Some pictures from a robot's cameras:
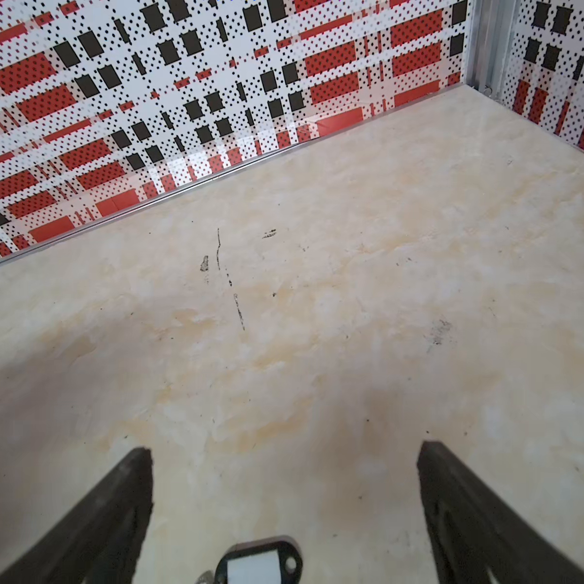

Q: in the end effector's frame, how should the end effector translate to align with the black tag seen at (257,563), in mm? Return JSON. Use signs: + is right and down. {"right_mm": -14, "down_mm": 121}
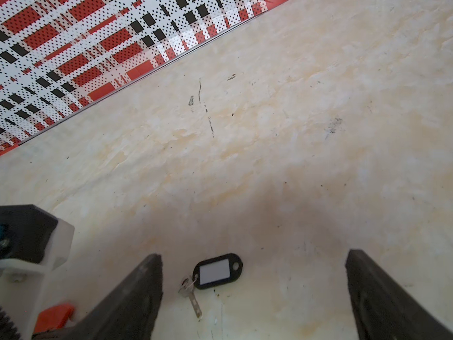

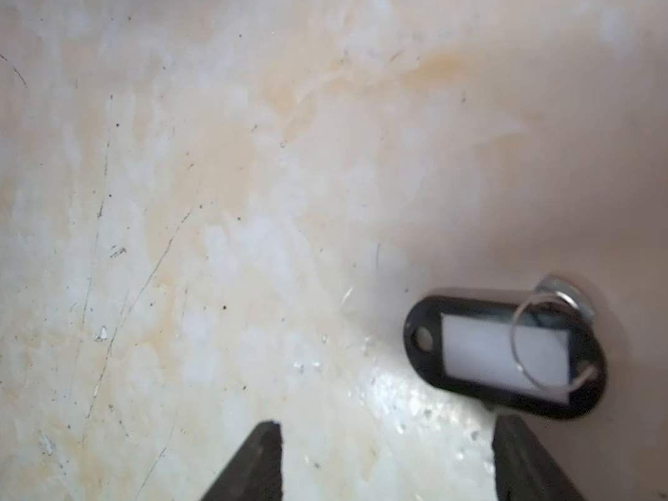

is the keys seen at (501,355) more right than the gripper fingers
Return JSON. {"result": true}
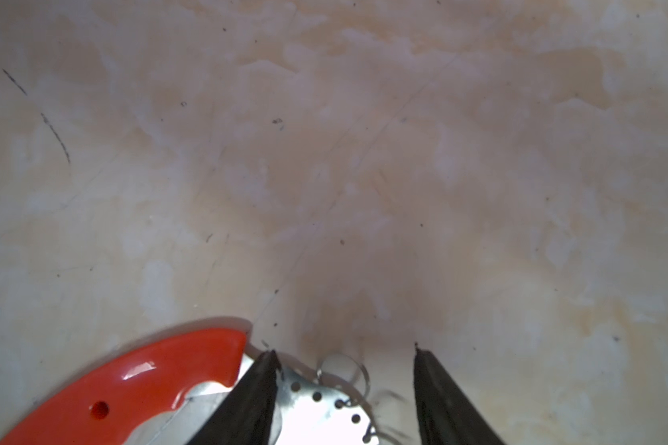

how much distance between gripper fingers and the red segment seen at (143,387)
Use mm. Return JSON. {"result_mm": 83}
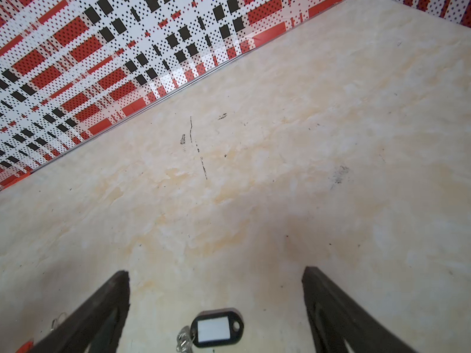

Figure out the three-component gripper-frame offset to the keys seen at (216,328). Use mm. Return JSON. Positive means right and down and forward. {"right_mm": 1, "down_mm": 103, "forward_mm": 35}
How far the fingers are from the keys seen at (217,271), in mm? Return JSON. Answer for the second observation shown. {"result_mm": 130}
